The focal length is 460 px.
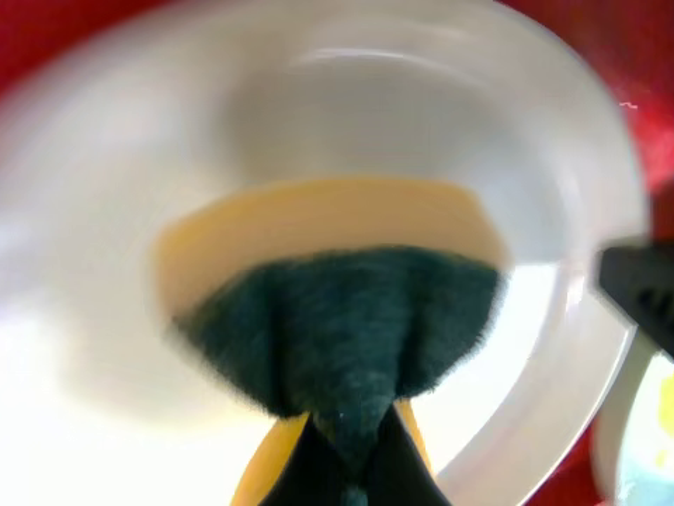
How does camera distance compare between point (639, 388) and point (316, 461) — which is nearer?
point (316, 461)

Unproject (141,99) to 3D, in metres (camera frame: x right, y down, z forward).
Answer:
(-0.033, -0.026, 0.079)

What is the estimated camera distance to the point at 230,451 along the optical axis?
115 millimetres

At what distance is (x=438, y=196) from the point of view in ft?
0.363

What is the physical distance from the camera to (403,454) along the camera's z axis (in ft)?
0.219

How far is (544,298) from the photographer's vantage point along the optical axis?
142 millimetres

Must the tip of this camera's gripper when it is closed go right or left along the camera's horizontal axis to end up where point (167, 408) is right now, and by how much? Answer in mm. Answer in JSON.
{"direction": "left", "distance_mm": 42}

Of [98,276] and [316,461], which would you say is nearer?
[316,461]

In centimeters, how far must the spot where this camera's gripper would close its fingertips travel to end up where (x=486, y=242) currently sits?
5.8

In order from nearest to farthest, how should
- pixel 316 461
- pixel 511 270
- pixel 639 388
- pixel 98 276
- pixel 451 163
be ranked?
pixel 316 461 < pixel 98 276 < pixel 451 163 < pixel 511 270 < pixel 639 388

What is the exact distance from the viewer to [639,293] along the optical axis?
122 millimetres

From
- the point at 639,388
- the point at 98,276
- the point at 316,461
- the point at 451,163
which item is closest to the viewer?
the point at 316,461

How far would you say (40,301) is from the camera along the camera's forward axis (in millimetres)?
85

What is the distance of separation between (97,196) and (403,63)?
0.063 m

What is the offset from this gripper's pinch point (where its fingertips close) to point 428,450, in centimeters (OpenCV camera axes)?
(2.7, 3.3, 5.8)

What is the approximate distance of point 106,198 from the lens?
3.24 inches

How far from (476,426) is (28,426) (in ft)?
0.429

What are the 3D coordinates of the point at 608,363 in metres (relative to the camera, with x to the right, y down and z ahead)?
(0.099, 0.040, 0.160)

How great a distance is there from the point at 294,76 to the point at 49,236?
0.052 metres

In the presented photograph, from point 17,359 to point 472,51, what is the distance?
10.9cm

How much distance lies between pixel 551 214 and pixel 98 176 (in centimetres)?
11.0

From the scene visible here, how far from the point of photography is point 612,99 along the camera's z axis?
12.1 centimetres

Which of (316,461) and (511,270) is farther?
(511,270)

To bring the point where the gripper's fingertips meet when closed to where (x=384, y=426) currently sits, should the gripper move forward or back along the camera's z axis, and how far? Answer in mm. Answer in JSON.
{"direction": "back", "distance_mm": 19}

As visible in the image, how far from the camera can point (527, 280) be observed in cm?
13.3

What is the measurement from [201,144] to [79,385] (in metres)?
0.055

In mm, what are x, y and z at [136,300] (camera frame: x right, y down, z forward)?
(-40, 9, 93)
